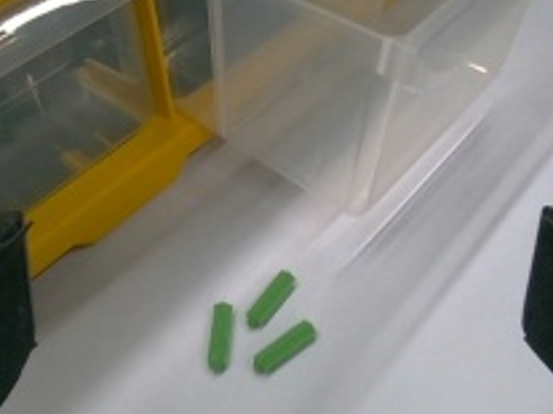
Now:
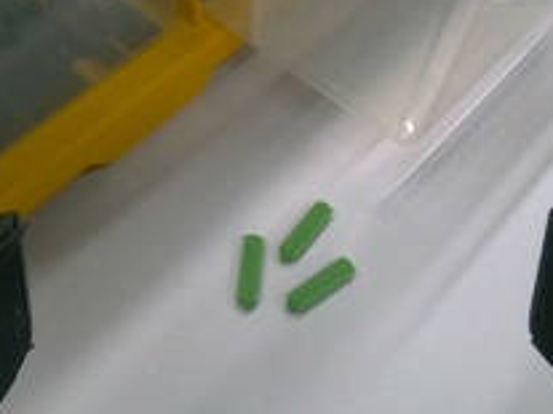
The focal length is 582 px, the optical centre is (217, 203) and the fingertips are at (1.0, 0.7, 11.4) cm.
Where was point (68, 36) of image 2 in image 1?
[58, 131]
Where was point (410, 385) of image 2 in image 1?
out of view
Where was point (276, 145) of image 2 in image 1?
[244, 223]
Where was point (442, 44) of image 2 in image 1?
[370, 128]
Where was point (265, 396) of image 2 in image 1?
out of view
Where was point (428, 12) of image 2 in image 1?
[360, 102]
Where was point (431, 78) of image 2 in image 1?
[368, 158]
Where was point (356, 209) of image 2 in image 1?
[318, 277]
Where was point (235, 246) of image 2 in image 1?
[207, 314]
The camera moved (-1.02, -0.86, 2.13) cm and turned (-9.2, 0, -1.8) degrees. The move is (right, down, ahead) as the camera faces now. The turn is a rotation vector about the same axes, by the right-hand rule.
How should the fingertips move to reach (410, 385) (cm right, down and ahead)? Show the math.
Match in image 1: out of view, so can't triangulate
Estimated depth ≈ 17.3 cm
Right of the camera = (x - centre x) × depth / focal length = (410 - 217) × 17.3 / 582 = 5.7 cm
Down from the camera = (y - centre y) × depth / focal length = (385 - 203) × 17.3 / 582 = 5.4 cm
From the fingertips = (right, down, depth) - fingertips = (5.7, 5.4, 17.3) - (1.0, 0.7, 11.4) = (4.7, 4.7, 5.9) cm
If I closed now, would that point be between the fingertips? no
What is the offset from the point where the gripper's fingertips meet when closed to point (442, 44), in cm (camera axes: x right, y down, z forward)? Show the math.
Match in image 1: (370, 128)
Lens distortion: small
With the camera's turn undone = (370, 128) rotated by (9.2, 0, 1.8) degrees = (379, 35)
Parallax in x = 379 - 442 = -63 px
Pixels from centre = 379 - 217 = 162 px
Depth = (focal length × move right - pixels from centre × move ahead) / parallax = (582 × (-1.02) - 162 × 2.13) / (-63) = (-593.64 - 345.06) / (-63) = -938.7 / (-63) = 14.9 cm
Right of the camera = (x - centre x) × depth / focal length = (442 - 217) × 14.9 / 582 = 5.8 cm
Down from the camera = (y - centre y) × depth / focal length = (44 - 203) × 14.9 / 582 = -4.1 cm
From the fingertips = (right, down, depth) - fingertips = (5.8, -4.1, 14.9) - (1.0, 0.7, 11.4) = (4.8, -4.8, 3.5) cm
If I closed now, would that point be between the fingertips? no
